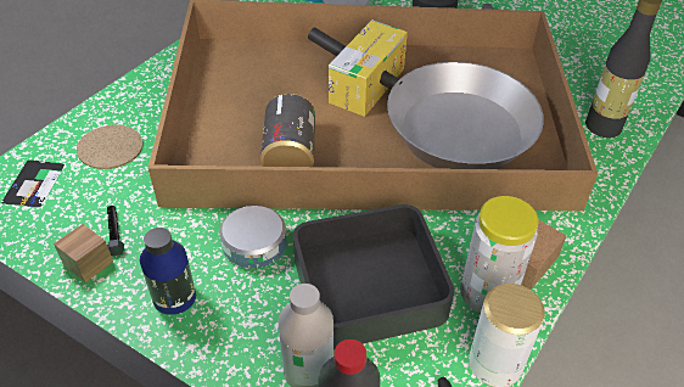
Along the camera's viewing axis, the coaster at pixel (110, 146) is 1.08 m out.
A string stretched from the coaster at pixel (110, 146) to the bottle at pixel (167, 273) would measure 0.33 m.
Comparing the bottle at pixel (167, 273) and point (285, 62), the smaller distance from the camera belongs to the bottle at pixel (167, 273).
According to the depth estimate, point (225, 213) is 1.00 m from the camera.
